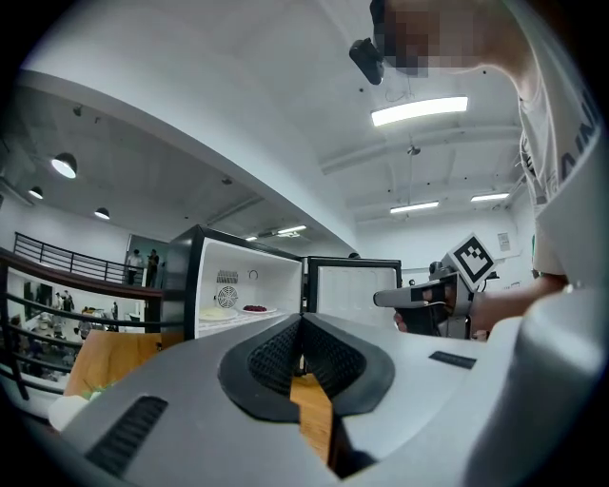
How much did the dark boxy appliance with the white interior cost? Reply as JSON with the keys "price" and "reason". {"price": null, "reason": "The photo doesn't show what the appliance cost, so I can't tell."}
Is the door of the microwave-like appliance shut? No, its door is standing open.
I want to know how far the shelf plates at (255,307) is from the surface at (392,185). Best guess: 13.2 ft.
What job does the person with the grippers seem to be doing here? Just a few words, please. Handling food at a microwave
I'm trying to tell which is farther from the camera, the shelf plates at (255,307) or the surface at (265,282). Farther: the surface at (265,282)
